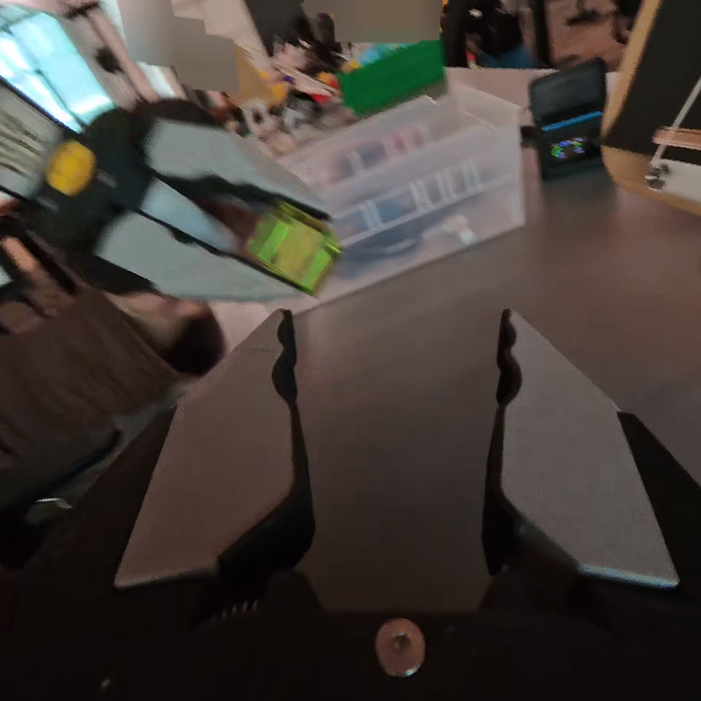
Which lies at the greater depth: the spot at pixel (108, 159) or the spot at pixel (499, 536)? -> The spot at pixel (108, 159).
What is the distance between the camera and the spot at pixel (592, 197) (inches)? -> 15.1 in.
Estimate how far from the lens the spot at pixel (684, 142) is. Use inches. -> 7.7 in.
Which object has the greater depth, the spot at pixel (679, 157) or the spot at pixel (642, 254)? -> The spot at pixel (642, 254).
